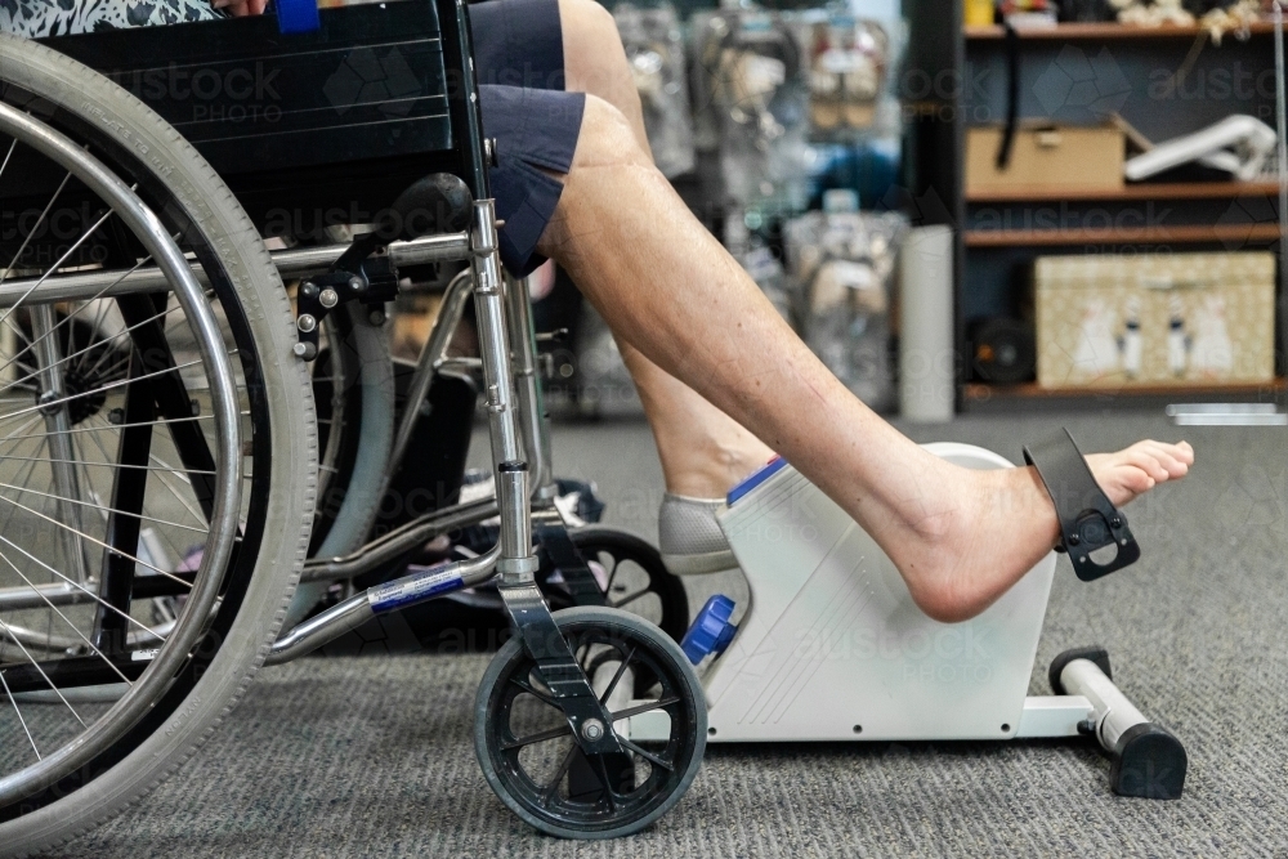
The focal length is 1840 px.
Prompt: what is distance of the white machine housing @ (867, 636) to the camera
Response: The white machine housing @ (867, 636) sits about 135.8 cm away.

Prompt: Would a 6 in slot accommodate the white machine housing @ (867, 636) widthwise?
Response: no

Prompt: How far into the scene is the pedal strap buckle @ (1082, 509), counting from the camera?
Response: Looks like 127.5 cm.

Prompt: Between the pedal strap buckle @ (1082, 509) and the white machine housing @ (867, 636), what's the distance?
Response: approx 18.9 cm

